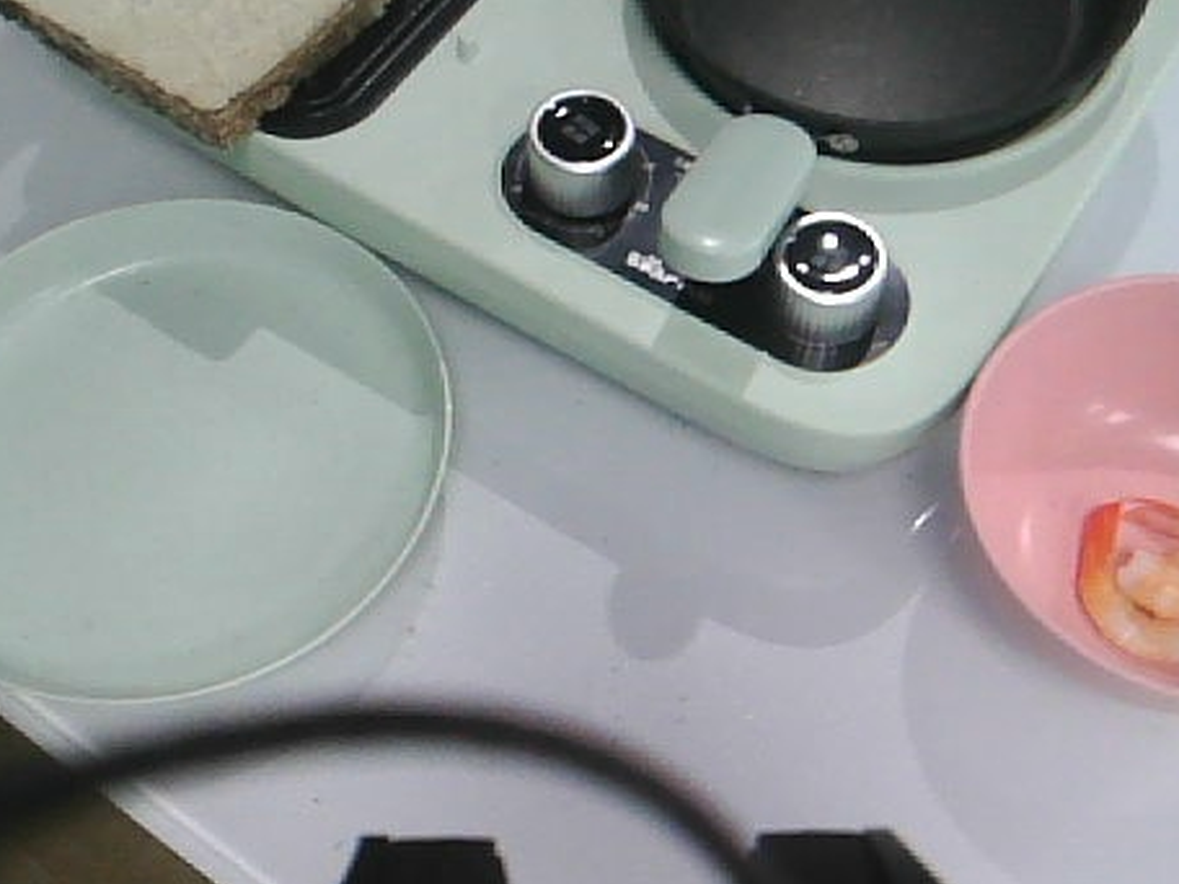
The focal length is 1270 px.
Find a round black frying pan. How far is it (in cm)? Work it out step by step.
Position in the image: (893, 78)
Endpoints: (694, 78), (1097, 78)
Span in pixels = 1097 - 694 = 403 px
True span ≈ 12.2 cm
Distance from the camera = focal length × true span / span in pixels = 1270 × 12.2 / 403 = 38.4 cm
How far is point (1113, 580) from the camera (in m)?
0.385
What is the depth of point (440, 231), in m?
0.392
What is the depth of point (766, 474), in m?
0.422
